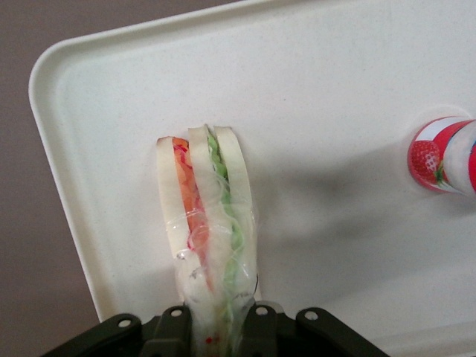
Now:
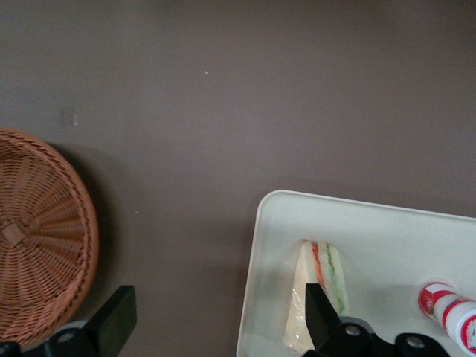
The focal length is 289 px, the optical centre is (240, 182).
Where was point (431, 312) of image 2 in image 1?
[440, 177]
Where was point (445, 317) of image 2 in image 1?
[474, 172]
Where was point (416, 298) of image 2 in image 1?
[404, 165]
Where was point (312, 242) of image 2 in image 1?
[173, 137]
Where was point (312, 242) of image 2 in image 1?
[175, 137]
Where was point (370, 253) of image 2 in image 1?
[292, 112]
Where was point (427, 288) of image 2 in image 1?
[419, 137]
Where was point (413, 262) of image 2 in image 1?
[378, 98]
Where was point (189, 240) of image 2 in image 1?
out of view
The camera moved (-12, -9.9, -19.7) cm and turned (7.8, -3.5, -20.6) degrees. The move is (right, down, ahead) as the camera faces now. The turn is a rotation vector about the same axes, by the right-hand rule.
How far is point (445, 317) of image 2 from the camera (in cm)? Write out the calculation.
In image 1: (474, 172)
Lens distortion: small
Without the rotation = (474, 172) rotated by (-7.8, 3.5, 20.6) degrees = (491, 304)
Shift in x = 491 − 445 = 46 px
Pixels from centre = 491 − 240 = 251 px
Depth = (focal length × move right − pixels from centre × move ahead) ÷ shift = (289 × (-12) − 251 × (-19.7)) ÷ 46 = (-3468 − (-4944.7)) ÷ 46 = 1476.7 ÷ 46 = 32.1 cm
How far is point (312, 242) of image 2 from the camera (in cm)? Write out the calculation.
In image 1: (173, 137)
Lens distortion: small
Without the rotation = (173, 137) rotated by (-7.8, 3.5, 20.6) degrees = (205, 159)
Shift in x = 205 − 312 = -107 px
Pixels from centre = 205 − 240 = -35 px
Depth = (focal length × move right − pixels from centre × move ahead) ÷ shift = (289 × (-12) − (-35) × (-19.7)) ÷ (-107) = (-3468 − 689.5) ÷ (-107) = -4157.5 ÷ (-107) = 38.9 cm
